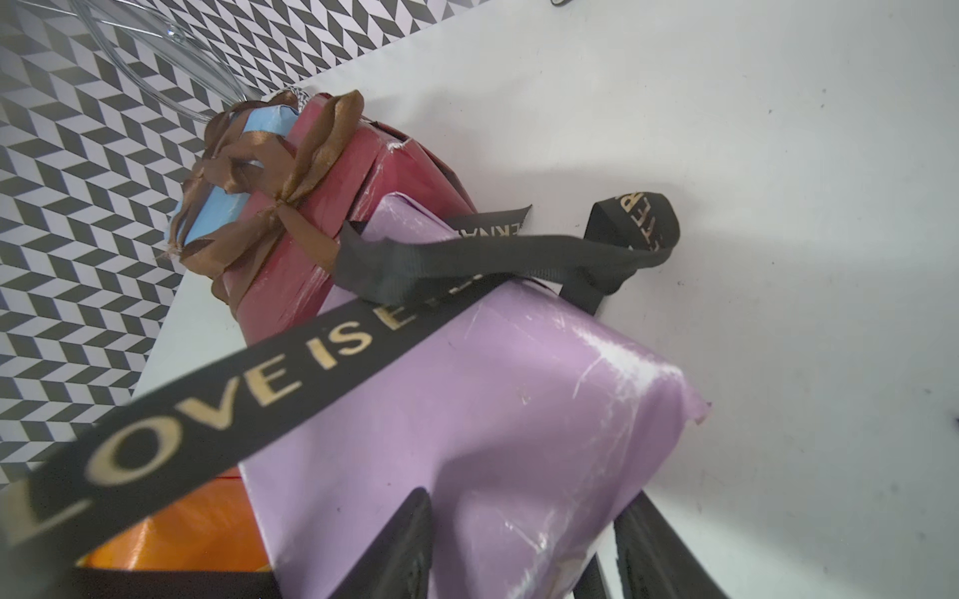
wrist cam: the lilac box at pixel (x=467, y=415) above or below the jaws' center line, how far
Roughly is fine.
Up: 2cm
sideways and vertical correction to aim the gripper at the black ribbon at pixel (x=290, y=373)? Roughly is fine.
Left: 5cm, then up: 4cm
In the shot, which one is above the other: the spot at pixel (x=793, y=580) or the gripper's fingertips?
The gripper's fingertips
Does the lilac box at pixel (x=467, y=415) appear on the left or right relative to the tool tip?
Left
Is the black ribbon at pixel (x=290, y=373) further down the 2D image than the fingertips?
No
